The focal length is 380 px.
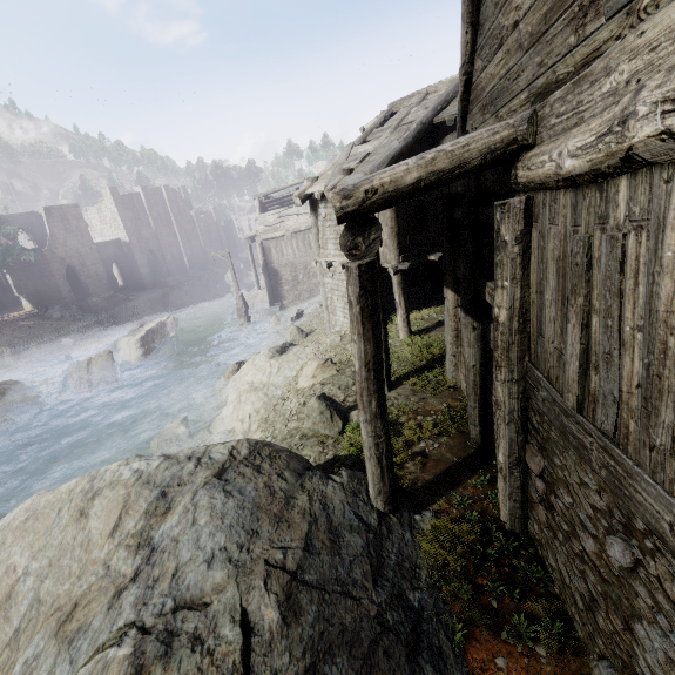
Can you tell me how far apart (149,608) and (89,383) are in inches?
903

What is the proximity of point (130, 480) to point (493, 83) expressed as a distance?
7.61 metres

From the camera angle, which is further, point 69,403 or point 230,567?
point 69,403

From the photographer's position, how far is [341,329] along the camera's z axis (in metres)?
17.2

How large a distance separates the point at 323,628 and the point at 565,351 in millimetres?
3839

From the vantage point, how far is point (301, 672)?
365cm

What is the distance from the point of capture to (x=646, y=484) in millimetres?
2588

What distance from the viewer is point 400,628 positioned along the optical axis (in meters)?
4.36

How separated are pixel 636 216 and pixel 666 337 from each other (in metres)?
0.83

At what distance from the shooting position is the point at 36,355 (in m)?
30.0

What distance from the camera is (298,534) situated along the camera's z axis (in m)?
5.08

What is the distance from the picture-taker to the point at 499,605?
474 cm

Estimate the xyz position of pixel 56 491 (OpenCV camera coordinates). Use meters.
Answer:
(-4.19, 2.29, 5.77)

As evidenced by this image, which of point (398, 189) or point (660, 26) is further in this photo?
point (398, 189)

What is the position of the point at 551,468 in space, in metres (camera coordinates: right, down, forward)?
(2.53, 1.55, 4.41)

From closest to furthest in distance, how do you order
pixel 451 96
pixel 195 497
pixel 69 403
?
pixel 195 497
pixel 451 96
pixel 69 403

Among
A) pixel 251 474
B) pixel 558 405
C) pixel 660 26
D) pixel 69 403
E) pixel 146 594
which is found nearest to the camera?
pixel 660 26

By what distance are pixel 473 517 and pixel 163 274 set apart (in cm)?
5536

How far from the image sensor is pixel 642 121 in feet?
6.72

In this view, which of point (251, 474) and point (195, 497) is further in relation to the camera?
point (251, 474)

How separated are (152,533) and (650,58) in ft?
21.4

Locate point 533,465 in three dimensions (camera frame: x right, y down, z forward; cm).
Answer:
(249, 161, 473)

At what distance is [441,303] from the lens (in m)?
17.2
